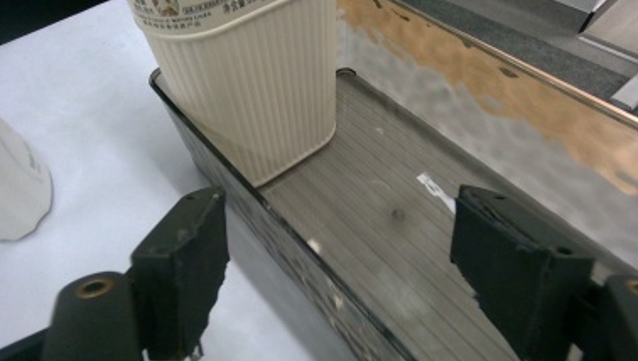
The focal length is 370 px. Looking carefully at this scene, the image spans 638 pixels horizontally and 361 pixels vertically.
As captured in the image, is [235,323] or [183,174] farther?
[183,174]

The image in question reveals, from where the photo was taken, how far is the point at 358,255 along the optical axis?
21.5cm

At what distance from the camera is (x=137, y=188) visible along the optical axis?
0.822ft

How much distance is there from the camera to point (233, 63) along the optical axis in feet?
0.543

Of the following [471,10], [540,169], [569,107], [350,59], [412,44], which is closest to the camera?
[569,107]

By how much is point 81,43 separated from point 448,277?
0.387 meters

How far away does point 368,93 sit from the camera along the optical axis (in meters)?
0.293

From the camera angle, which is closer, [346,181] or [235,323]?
[235,323]

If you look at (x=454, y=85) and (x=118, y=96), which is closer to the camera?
(x=454, y=85)

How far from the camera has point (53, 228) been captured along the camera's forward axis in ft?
0.768

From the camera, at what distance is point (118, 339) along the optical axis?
0.172 ft

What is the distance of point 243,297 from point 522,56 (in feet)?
4.674

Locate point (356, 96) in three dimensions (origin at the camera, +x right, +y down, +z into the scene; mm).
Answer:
(30, -66, 291)

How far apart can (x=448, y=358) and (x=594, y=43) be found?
1.564 metres

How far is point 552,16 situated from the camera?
4.571 feet

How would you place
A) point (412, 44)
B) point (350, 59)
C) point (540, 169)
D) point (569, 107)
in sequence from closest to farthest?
1. point (569, 107)
2. point (540, 169)
3. point (412, 44)
4. point (350, 59)

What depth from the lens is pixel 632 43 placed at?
1313mm

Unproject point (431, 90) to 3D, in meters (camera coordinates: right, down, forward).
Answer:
(0.077, -0.062, 0.254)

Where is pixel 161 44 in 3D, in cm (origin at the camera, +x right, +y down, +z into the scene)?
(-6.6, -5.7, 15.3)

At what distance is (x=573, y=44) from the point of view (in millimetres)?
1325

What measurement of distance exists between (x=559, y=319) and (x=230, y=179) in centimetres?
13.8

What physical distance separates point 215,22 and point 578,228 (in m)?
0.228

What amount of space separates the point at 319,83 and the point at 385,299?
127 millimetres
